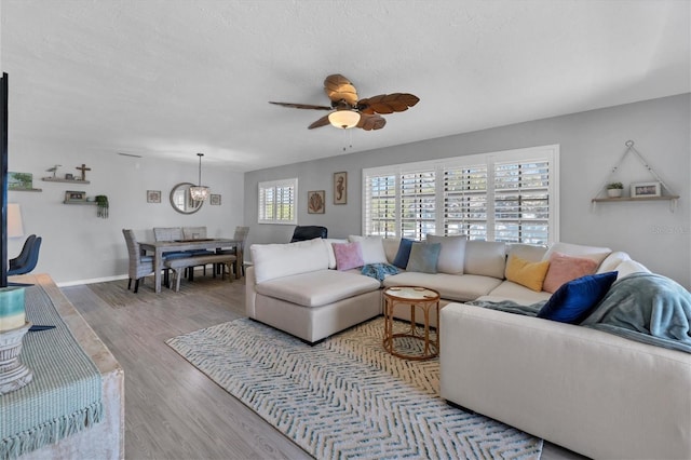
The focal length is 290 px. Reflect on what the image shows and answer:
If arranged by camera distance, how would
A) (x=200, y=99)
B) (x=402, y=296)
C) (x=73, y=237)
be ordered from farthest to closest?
(x=73, y=237)
(x=200, y=99)
(x=402, y=296)

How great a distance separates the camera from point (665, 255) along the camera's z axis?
9.99 feet

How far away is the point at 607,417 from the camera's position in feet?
4.61

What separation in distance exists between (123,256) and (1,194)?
5.42 metres

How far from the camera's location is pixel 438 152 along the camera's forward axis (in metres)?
4.55

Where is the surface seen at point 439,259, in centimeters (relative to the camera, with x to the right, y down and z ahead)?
(125, 39, 389)

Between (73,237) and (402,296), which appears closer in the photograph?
(402,296)

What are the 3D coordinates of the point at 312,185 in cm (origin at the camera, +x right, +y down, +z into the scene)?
(-71, -97, 631)

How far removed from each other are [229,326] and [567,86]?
4237mm

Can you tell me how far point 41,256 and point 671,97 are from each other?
881cm

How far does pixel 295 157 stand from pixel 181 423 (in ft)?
16.5

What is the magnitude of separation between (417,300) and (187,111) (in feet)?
11.0

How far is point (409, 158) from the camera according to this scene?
488cm

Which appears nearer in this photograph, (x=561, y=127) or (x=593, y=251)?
(x=593, y=251)

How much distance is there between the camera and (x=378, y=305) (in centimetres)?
358

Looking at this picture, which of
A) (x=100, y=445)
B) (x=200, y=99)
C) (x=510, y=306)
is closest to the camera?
(x=100, y=445)

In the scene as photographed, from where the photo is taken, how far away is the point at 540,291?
293 cm

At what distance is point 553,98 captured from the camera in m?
3.09

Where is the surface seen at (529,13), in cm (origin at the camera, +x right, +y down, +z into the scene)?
(114, -134, 182)

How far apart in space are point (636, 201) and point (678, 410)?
2.81 metres

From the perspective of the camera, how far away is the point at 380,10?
70.3 inches

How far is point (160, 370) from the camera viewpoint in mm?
2330

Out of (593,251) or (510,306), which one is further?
(593,251)
